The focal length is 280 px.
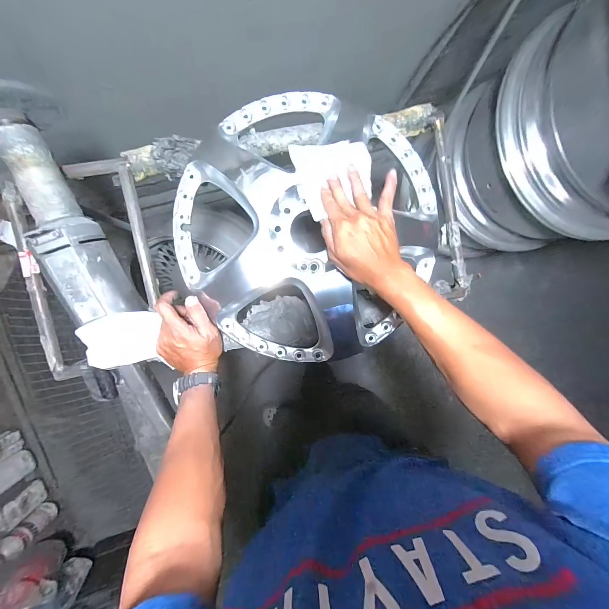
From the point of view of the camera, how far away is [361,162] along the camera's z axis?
41.4 cm

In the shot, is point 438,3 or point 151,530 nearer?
point 151,530

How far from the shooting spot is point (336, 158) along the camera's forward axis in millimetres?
406

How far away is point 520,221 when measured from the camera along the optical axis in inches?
25.69

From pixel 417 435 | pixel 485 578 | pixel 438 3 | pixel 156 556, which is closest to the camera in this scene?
pixel 485 578

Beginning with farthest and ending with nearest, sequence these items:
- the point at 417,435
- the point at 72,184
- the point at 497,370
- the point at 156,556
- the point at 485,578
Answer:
the point at 417,435 → the point at 72,184 → the point at 497,370 → the point at 156,556 → the point at 485,578

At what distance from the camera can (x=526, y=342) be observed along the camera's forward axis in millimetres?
1351

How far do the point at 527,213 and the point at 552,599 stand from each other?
2.190 ft

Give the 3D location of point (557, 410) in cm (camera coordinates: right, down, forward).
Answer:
(24.3, 10.2, 27.4)

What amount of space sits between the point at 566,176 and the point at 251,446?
119.8 centimetres

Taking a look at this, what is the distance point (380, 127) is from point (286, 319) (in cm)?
34.7

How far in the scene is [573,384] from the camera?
1.317m

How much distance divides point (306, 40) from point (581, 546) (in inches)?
35.89

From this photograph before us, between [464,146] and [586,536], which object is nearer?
[586,536]

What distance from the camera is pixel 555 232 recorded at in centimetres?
61.3

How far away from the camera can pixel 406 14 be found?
1.888ft

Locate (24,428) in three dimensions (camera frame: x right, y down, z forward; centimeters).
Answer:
(-106.7, 47.2, 108.6)

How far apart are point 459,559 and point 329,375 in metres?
0.919

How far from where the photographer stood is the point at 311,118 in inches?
17.94

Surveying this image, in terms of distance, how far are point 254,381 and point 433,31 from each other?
1.150 meters

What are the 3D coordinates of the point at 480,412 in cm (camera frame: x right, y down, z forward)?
(19.8, 12.2, 32.1)

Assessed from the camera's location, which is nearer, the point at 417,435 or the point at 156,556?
the point at 156,556

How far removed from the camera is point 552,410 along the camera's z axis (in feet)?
0.901
